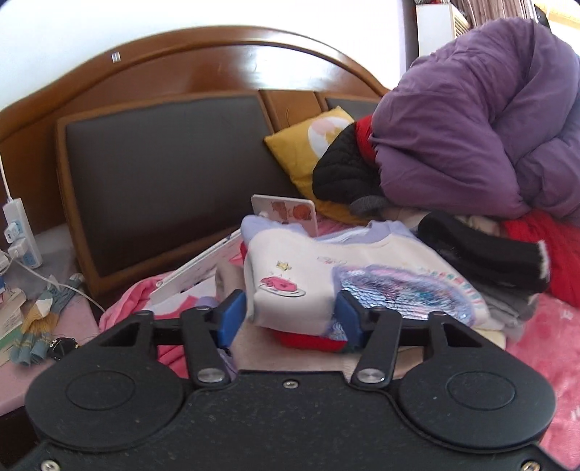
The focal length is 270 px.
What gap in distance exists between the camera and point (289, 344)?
0.551 feet

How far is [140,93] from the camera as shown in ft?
1.744

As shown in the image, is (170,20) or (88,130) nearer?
(88,130)

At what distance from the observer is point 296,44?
0.824 m

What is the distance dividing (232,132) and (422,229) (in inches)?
20.93

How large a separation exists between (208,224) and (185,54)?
482 mm

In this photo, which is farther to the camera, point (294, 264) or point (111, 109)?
point (111, 109)

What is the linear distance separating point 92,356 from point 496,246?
42.7cm

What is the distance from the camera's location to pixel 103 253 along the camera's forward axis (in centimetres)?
44.7

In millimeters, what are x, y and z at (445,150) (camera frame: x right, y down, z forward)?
(300, -162, 447)

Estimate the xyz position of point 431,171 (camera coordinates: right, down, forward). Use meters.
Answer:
(0.283, -0.125, 0.485)

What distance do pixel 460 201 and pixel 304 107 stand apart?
631mm

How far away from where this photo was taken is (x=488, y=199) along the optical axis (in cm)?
42.8

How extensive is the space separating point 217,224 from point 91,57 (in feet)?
1.865

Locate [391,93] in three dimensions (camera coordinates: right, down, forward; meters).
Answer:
(0.226, -0.317, 0.522)

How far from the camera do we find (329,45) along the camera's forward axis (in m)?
0.934

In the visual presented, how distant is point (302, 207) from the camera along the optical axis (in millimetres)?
571

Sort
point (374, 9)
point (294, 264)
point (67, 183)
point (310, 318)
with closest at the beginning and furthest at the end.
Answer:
point (310, 318)
point (294, 264)
point (67, 183)
point (374, 9)

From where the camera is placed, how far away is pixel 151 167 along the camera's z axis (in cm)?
52.5

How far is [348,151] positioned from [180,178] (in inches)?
16.65

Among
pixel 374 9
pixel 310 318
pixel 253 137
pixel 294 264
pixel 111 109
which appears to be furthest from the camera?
pixel 374 9

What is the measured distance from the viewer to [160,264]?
525mm

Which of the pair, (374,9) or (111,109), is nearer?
(111,109)
